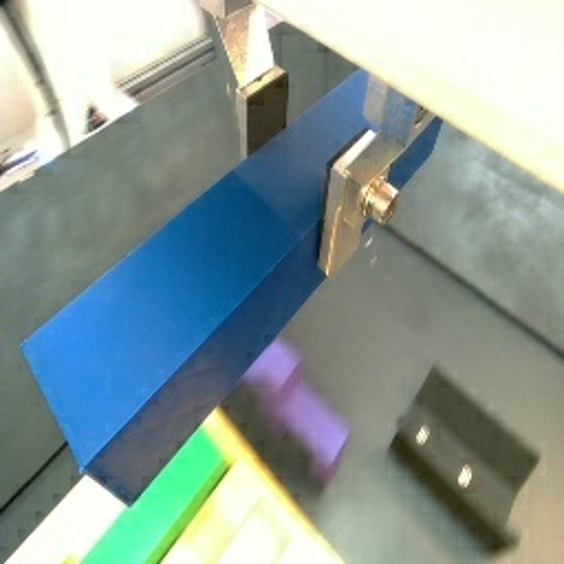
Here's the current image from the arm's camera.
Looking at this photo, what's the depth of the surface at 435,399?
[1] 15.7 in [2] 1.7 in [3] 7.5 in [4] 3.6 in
1

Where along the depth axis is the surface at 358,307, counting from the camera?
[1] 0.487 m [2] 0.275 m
1

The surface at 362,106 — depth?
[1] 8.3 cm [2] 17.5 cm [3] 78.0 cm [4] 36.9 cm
2

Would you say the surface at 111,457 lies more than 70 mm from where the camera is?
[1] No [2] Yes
2

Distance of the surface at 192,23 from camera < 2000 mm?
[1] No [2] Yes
2

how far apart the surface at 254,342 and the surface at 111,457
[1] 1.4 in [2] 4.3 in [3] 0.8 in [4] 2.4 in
4

